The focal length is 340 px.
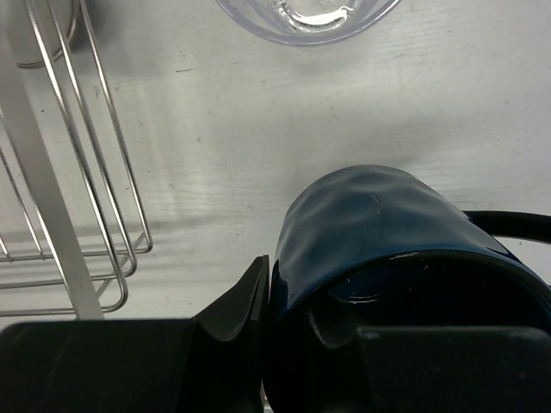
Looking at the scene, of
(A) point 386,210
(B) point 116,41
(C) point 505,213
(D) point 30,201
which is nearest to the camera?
(A) point 386,210

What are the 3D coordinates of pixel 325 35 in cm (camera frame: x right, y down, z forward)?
(2.5, -10.1, 19.2)

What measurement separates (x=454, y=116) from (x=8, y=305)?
393 millimetres

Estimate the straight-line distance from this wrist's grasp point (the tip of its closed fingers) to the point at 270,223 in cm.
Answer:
9.1

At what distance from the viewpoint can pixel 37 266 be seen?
0.283m

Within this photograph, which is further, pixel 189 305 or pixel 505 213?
pixel 189 305

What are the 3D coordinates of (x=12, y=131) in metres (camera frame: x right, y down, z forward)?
(-0.097, -0.029, 0.120)

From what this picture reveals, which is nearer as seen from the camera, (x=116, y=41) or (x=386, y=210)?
(x=386, y=210)

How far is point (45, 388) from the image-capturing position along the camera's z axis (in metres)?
0.030

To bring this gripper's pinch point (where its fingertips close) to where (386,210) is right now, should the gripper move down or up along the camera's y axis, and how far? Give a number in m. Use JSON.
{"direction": "up", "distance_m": 0.018}

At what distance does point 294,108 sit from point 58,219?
0.140m

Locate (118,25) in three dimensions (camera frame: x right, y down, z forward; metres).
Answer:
(-0.100, -0.114, 0.205)

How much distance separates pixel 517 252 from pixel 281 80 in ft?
0.629

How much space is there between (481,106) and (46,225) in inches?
9.02

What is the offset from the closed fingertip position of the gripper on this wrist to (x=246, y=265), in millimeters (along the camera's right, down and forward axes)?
(-25, 22, 105)

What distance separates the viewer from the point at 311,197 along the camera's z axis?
0.140m

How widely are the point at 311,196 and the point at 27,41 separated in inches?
8.54

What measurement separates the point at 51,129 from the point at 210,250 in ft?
0.462

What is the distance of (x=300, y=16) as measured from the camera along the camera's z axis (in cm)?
19.0

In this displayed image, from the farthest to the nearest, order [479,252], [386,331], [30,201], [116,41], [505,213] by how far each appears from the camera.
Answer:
[30,201] → [116,41] → [505,213] → [479,252] → [386,331]

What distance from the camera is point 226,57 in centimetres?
20.4

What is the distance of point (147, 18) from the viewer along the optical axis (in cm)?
20.1

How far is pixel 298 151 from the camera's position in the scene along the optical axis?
0.718 ft

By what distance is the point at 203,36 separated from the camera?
0.201 meters

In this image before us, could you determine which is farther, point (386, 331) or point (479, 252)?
point (479, 252)

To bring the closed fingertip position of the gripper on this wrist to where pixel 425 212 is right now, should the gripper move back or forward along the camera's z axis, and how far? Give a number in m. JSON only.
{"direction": "back", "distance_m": 0.047}

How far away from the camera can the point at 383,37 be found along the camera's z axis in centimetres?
19.0
